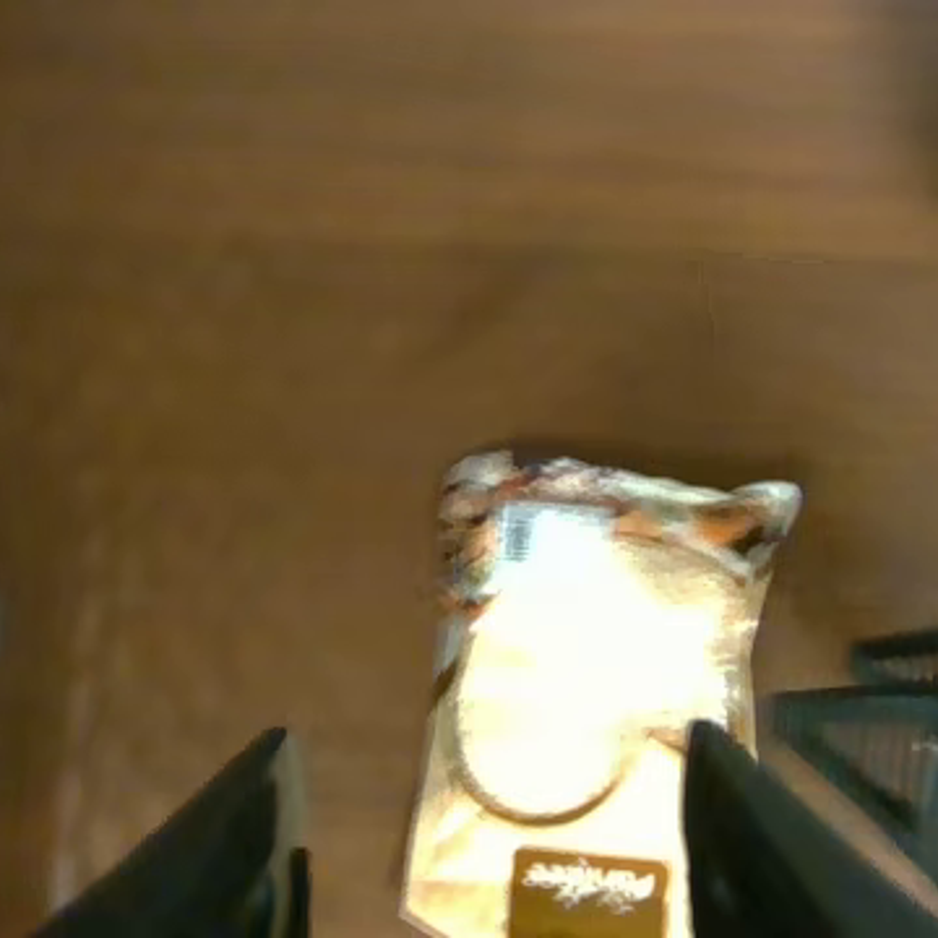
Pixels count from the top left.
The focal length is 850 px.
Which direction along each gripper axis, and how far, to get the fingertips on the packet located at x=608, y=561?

4.8 centimetres to the right, 12.8 centimetres down, 24.8 centimetres forward

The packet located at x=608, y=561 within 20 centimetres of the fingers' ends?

Nope

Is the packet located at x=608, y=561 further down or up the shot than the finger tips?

Up

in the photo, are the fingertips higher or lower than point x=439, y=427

Lower

